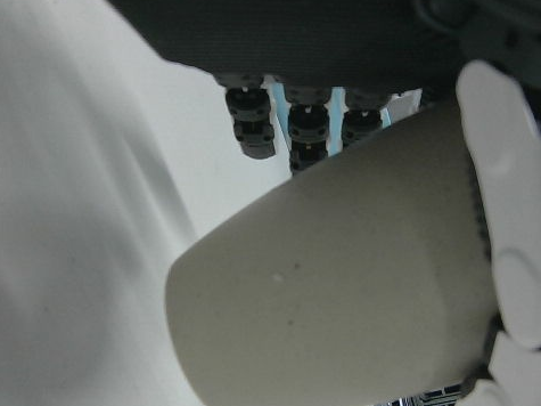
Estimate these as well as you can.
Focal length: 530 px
- nearer the camera, pixel (462, 143) or pixel (324, 11): pixel (324, 11)
- Euclidean pixel (462, 143)–pixel (349, 1): 3.9 centimetres
- depth at pixel (455, 306): 9.8 centimetres
- pixel (538, 249) depth (from camera): 7.3 centimetres
- deeper of pixel (349, 1) and pixel (193, 373): pixel (193, 373)
- pixel (59, 314) camera depth: 17.7 centimetres
